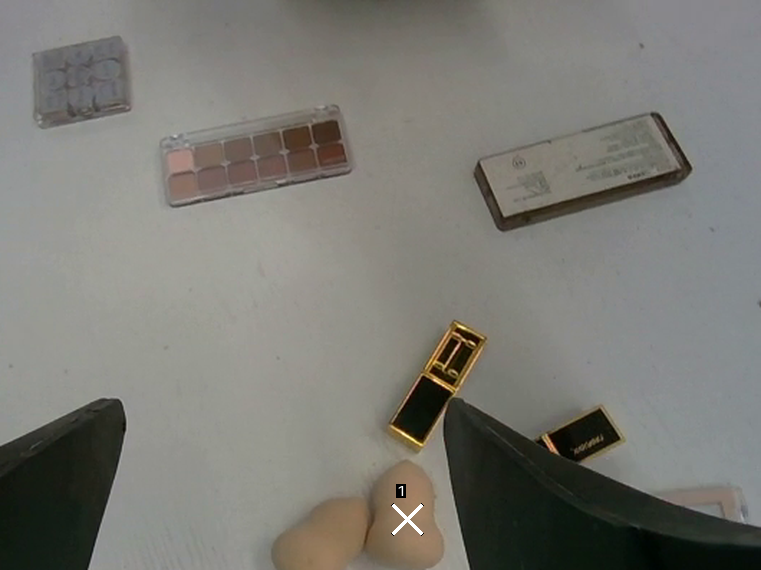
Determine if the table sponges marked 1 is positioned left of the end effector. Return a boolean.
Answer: false
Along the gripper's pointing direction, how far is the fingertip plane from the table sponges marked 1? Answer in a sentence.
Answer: Ignoring sideways offset, the table sponges marked 1 is ahead of the fingertips along the gripper's pointing direction by 32 millimeters.
